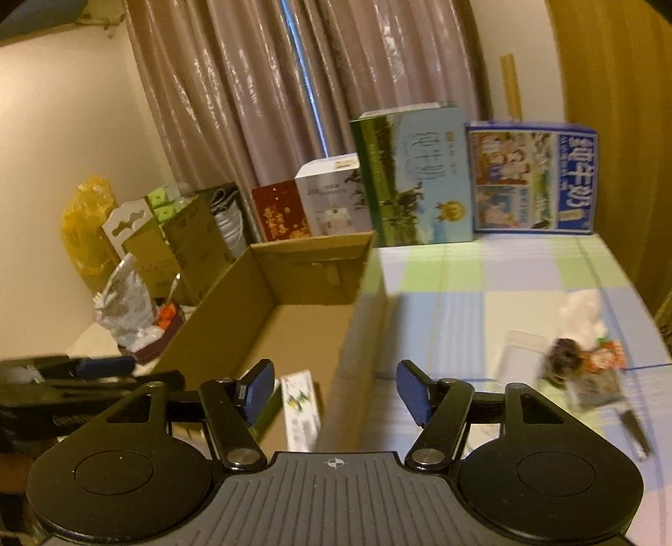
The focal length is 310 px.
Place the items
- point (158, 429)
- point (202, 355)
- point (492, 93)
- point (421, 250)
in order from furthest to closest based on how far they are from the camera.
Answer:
point (492, 93) → point (421, 250) → point (202, 355) → point (158, 429)

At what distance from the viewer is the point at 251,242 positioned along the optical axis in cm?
181.5

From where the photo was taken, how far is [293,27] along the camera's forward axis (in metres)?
1.080

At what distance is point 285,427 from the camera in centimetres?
35.6

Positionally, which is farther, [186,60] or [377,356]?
[186,60]

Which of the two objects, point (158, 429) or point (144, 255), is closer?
point (158, 429)

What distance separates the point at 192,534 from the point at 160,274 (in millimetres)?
1322

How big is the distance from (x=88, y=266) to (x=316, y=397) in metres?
1.477

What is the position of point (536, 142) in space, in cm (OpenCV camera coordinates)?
(37.8, -27.7, 45.4)

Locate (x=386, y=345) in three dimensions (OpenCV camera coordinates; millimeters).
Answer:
(73, 80, 441)

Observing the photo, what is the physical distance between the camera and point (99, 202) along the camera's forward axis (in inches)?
46.10

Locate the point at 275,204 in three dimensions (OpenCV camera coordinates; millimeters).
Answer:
(-131, -185, 656)

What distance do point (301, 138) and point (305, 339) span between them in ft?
4.232

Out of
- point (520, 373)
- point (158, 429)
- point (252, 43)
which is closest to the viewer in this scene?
point (158, 429)

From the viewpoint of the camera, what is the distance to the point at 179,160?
1696mm

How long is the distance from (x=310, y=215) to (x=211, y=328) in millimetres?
340

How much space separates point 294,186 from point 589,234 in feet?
2.148

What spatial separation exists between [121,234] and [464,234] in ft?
4.707

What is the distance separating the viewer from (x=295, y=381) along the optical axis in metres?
0.387

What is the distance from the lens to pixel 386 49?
1.073m

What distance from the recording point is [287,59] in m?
1.199

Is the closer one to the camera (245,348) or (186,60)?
(245,348)

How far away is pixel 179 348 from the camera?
0.344 metres
